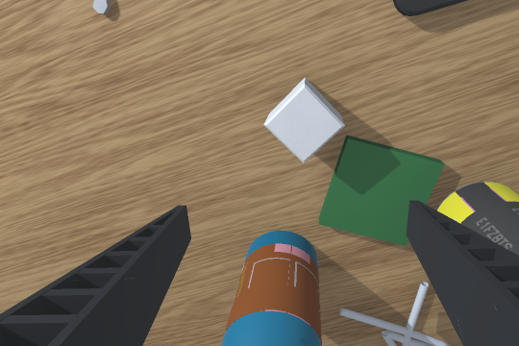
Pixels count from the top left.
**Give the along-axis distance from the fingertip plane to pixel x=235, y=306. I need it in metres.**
Roughly 0.021 metres

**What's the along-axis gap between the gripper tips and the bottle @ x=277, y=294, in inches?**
Roughly 0.7 inches

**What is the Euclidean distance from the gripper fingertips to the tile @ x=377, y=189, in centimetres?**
Roughly 8.2 centimetres

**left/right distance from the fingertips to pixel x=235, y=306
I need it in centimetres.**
Left: 3.0 centimetres

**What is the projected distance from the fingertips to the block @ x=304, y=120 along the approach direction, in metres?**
Roughly 0.045 metres

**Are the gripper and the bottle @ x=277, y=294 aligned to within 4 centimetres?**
No

